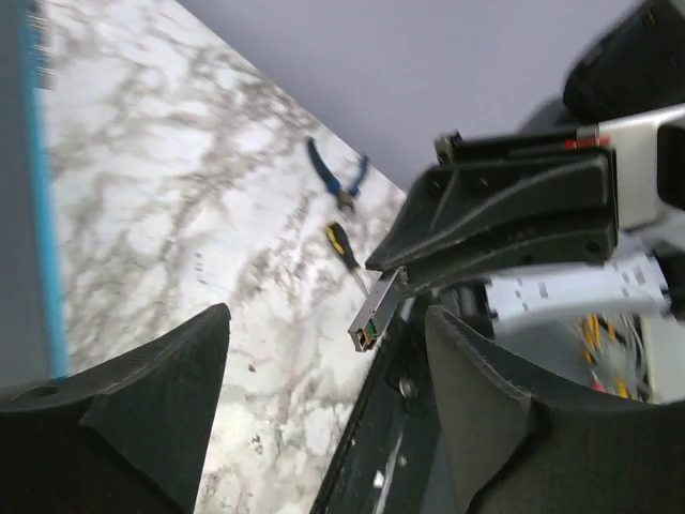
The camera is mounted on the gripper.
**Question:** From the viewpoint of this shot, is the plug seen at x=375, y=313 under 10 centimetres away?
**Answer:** nope

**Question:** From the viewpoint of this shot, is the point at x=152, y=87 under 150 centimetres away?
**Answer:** yep

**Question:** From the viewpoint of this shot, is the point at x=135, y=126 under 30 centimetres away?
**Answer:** nope

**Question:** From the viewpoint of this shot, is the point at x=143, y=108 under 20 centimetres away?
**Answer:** nope

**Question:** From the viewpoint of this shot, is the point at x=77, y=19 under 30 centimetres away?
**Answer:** nope

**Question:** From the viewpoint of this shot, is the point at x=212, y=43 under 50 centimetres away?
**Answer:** nope

